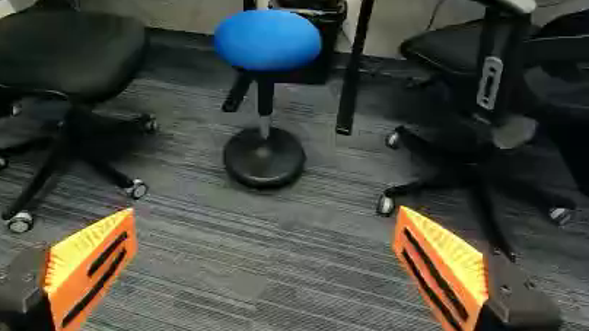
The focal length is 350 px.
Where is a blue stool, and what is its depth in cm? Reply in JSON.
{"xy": [264, 43], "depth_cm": 94.8}
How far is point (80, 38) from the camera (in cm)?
105.3
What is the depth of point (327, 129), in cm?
158.3
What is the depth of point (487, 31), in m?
0.777
